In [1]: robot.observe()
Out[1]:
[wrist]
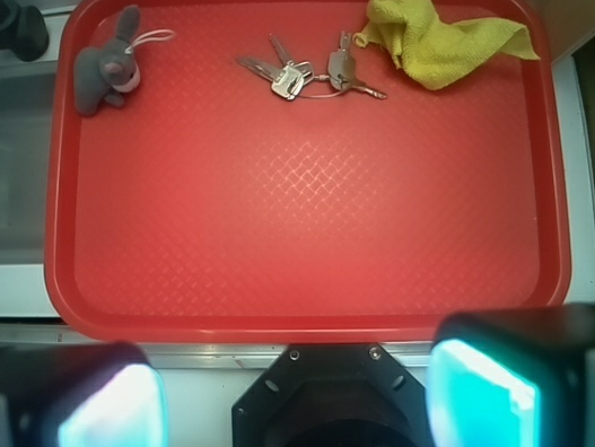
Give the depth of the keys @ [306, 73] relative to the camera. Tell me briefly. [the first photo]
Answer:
12.1 inches.
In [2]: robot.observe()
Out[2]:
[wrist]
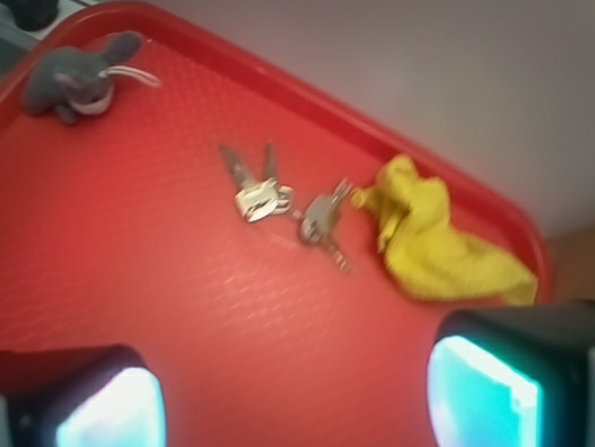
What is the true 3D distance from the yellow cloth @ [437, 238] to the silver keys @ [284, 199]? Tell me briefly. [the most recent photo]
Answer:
4.1 inches
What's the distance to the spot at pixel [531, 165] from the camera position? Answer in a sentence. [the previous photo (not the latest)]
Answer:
The camera is 11.8 inches from the spot at pixel [531, 165].
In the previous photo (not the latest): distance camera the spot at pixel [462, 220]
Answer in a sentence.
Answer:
The camera is 11.7 inches from the spot at pixel [462, 220].
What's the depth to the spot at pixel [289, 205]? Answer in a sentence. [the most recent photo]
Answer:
I'd estimate 10.2 inches.
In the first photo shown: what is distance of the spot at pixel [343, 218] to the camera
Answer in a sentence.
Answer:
The spot at pixel [343, 218] sits about 11.7 inches away.
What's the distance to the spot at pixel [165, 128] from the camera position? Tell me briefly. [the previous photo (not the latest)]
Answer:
Somewhere near 12.1 inches.
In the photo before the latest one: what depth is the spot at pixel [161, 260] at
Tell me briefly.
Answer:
11.6 inches.
